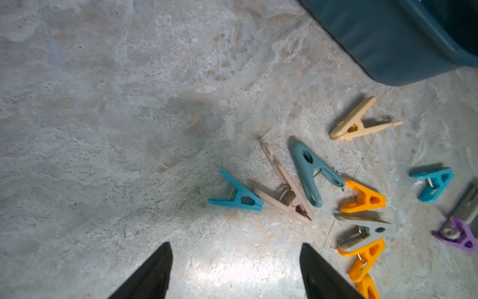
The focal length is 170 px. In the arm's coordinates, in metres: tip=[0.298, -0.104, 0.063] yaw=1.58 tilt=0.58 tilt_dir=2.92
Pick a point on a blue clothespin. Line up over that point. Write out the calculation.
Blue clothespin: at (243, 199)
Going straight down, the gripper lands at: (226, 218)
Offset right in the image ~ 0.014 m
Offset up in the image ~ 0.015 m
Image right, in the arm's axes = (cos(yaw), sin(yaw)) = (cos(1.58), sin(1.58)) = (-0.009, 1.000)
Image up, in the arm's axes = (-sin(yaw), cos(yaw)) = (-1.000, -0.009)
Move = offset right * image right + offset up * image up = 0.014 * (-0.009, 1.000) + 0.015 * (-1.000, -0.009) = (-0.015, 0.014) m
Goal = tip + move = (0.298, -0.104) + (-0.015, 0.014) = (0.283, -0.090) m
Length of the move = sqrt((-0.015)**2 + 0.014**2) = 0.021 m
Lined up before moving (within 0.02 m)? 0.021 >= 0.02, so no
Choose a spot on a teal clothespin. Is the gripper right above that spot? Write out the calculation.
Teal clothespin: at (309, 163)
Going straight down, the gripper lands at: (226, 218)
Offset right in the image ~ 0.071 m
Offset up in the image ~ 0.045 m
Image right, in the arm's axes = (cos(yaw), sin(yaw)) = (cos(1.58), sin(1.58)) = (-0.009, 1.000)
Image up, in the arm's axes = (-sin(yaw), cos(yaw)) = (-1.000, -0.009)
Move = offset right * image right + offset up * image up = 0.071 * (-0.009, 1.000) + 0.045 * (-1.000, -0.009) = (-0.046, 0.071) m
Goal = tip + move = (0.298, -0.104) + (-0.046, 0.071) = (0.252, -0.033) m
Length of the move = sqrt((-0.046)**2 + 0.071**2) = 0.085 m
Lined up (within 0.02 m)? 0.085 >= 0.02, so no
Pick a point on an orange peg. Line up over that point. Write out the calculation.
Orange peg: at (371, 199)
Going straight down, the gripper lands at: (226, 218)
Offset right in the image ~ 0.148 m
Offset up in the image ~ 0.012 m
Image right, in the arm's axes = (cos(yaw), sin(yaw)) = (cos(1.58), sin(1.58)) = (-0.009, 1.000)
Image up, in the arm's axes = (-sin(yaw), cos(yaw)) = (-1.000, -0.009)
Move = offset right * image right + offset up * image up = 0.148 * (-0.009, 1.000) + 0.012 * (-1.000, -0.009) = (-0.013, 0.148) m
Goal = tip + move = (0.298, -0.104) + (-0.013, 0.148) = (0.285, 0.044) m
Length of the move = sqrt((-0.013)**2 + 0.148**2) = 0.149 m
Lined up before moving (within 0.02 m)? 0.149 >= 0.02, so no
